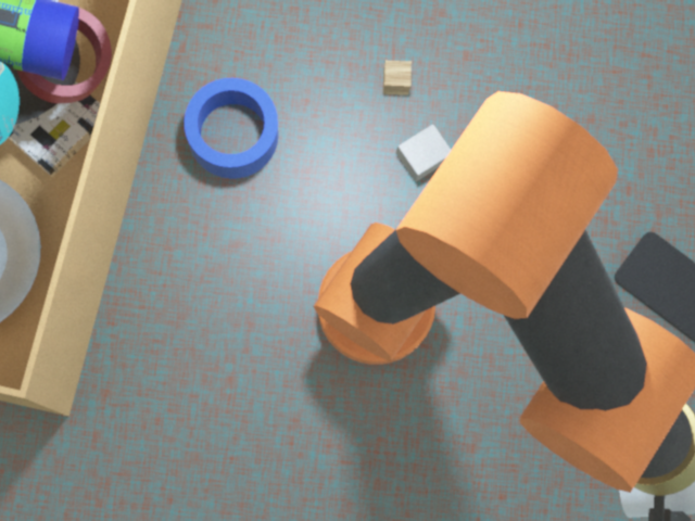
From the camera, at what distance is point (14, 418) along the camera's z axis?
1.331 m

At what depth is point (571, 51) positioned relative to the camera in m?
1.444

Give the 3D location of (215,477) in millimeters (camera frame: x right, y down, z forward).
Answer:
(-145, 239, 1327)

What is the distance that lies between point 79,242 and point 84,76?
295 mm

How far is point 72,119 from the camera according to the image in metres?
1.376

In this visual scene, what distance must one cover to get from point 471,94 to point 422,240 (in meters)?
0.703

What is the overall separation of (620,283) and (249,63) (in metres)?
0.504

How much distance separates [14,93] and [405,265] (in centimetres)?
48.9

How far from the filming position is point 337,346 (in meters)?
1.337

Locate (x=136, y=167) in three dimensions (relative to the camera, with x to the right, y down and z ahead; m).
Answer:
(-0.245, -0.107, 1.393)

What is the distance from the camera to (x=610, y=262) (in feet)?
4.572

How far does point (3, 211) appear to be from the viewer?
4.474 feet

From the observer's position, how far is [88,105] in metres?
1.380

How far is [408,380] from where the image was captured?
1357mm

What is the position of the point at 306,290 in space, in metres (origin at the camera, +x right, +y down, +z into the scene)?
(-0.046, 0.034, 1.373)

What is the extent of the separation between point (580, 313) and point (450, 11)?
725mm

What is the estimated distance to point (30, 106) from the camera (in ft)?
4.281
